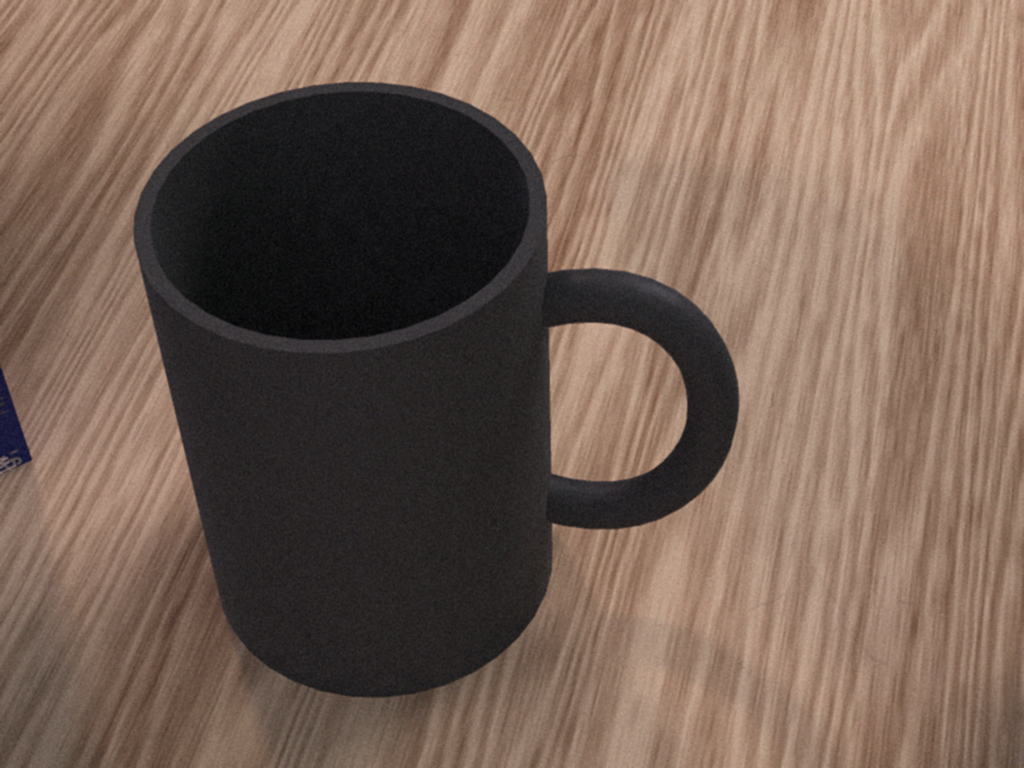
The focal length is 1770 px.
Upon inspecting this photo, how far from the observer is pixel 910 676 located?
36.2cm

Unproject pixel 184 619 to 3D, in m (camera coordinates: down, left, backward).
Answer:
(0.050, 0.070, -0.377)

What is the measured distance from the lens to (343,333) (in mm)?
384

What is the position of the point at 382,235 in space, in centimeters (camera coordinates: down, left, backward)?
(-3.1, 2.7, -36.5)

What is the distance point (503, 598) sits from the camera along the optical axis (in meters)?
0.357

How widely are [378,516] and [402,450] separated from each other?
0.057 ft

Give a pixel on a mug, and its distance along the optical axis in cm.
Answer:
(401, 436), 30.7 cm

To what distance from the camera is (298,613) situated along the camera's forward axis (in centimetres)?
34.6

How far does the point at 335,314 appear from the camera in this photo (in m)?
0.380

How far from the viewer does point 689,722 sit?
35.6cm

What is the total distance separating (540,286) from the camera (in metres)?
0.316

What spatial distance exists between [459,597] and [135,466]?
0.330 feet

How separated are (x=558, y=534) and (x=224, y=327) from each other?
120mm

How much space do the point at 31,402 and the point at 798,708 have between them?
0.636ft

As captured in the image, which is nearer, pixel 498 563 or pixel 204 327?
pixel 204 327

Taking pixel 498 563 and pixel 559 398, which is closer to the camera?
pixel 498 563

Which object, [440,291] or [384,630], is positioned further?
[440,291]

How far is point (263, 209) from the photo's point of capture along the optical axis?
35.2 centimetres
